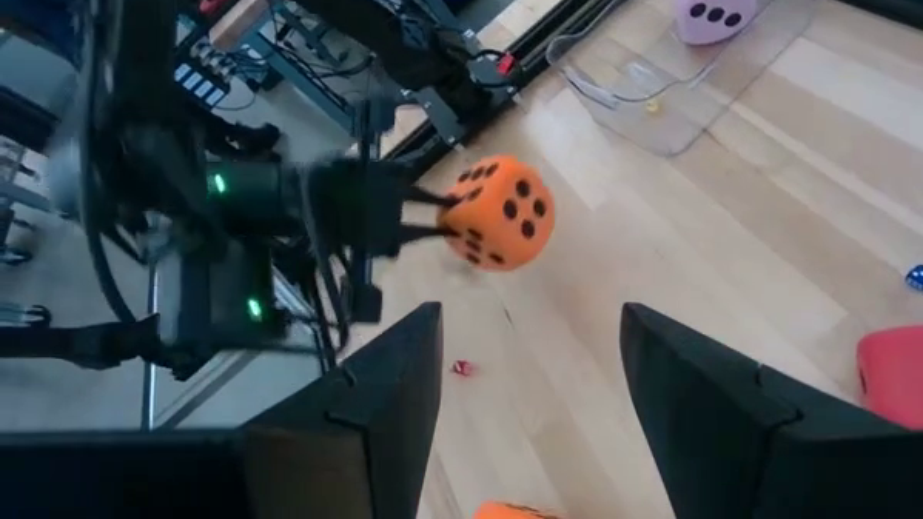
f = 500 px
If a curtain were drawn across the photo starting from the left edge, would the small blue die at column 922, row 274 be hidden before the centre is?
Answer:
No
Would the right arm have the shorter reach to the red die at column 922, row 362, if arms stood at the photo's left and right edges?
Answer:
Yes
